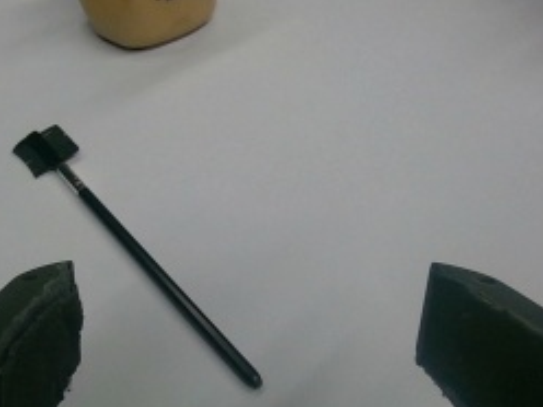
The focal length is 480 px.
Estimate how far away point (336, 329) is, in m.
0.184
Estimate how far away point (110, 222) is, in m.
0.205
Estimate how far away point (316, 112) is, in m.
0.260
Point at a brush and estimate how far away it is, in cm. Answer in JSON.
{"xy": [143, 261], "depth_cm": 19.5}
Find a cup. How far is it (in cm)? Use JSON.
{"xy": [147, 22], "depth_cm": 27.1}
